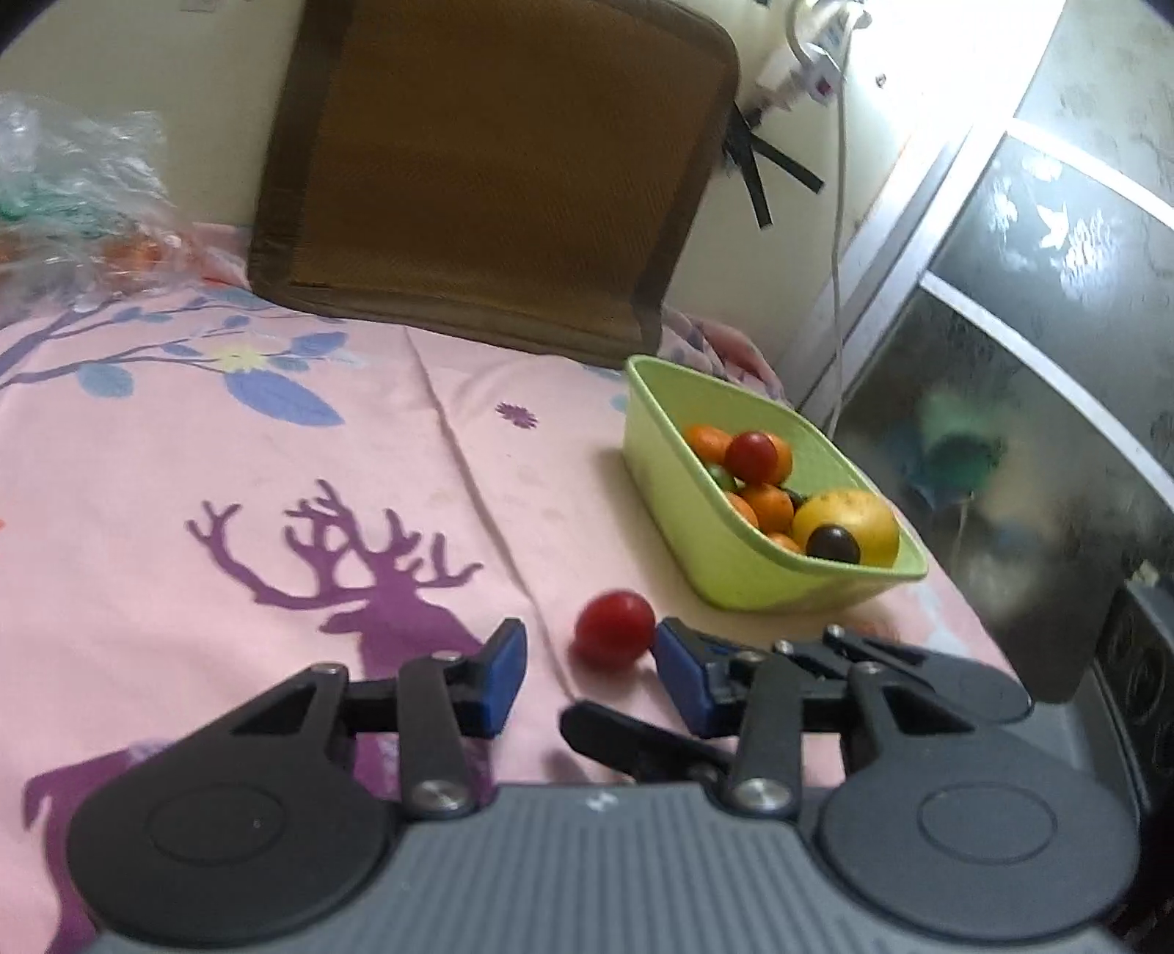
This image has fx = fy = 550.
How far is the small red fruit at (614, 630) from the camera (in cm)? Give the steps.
Physical size: about 2.9 cm
Endpoints: (607, 669), (622, 590)
Size in pixels = sqrt((622 - 607)^2 + (669 - 590)^2) = 80 px
Depth = focal length * physical size / size in pixels = 550 * 2.9 / 80 = 19.9 cm
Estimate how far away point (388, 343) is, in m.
0.320
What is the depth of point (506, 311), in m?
0.424
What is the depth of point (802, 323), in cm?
67.7
